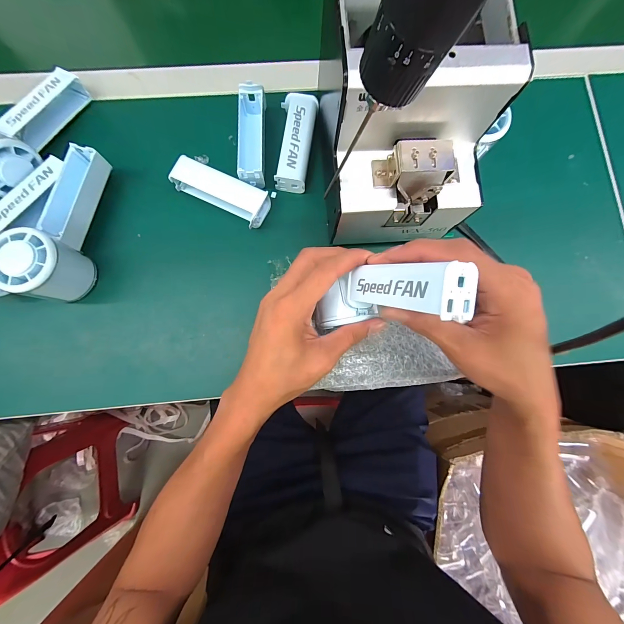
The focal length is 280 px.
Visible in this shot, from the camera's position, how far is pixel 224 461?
25.0 cm

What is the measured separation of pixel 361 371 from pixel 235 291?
0.156 m

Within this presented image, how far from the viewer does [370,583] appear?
0.267m

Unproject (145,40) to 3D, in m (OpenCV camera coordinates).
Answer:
(-0.630, -1.027, 1.073)

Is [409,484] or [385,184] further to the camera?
[409,484]

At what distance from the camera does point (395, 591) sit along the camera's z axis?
0.257 m

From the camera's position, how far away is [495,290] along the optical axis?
178 millimetres

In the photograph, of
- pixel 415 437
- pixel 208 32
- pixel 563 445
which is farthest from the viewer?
pixel 208 32

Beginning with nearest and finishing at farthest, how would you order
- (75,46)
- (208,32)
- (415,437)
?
(415,437), (208,32), (75,46)

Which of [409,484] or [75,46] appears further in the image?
[75,46]

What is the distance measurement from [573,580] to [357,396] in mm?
343

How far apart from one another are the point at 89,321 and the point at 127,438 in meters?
0.847

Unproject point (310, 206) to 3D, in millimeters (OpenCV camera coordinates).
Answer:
(-1, -119, 320)

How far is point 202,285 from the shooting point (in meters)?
0.306

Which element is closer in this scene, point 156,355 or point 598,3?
point 156,355

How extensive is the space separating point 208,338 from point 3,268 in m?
0.175

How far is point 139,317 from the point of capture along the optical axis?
30.0 cm

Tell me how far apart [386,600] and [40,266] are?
0.418 metres

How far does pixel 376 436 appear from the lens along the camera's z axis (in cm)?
49.2

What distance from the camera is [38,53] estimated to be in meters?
1.377

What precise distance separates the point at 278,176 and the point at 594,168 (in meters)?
0.376

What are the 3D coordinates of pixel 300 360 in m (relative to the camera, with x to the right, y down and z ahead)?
(-0.009, 0.039, 0.225)

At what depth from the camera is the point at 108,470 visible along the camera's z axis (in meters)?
0.829
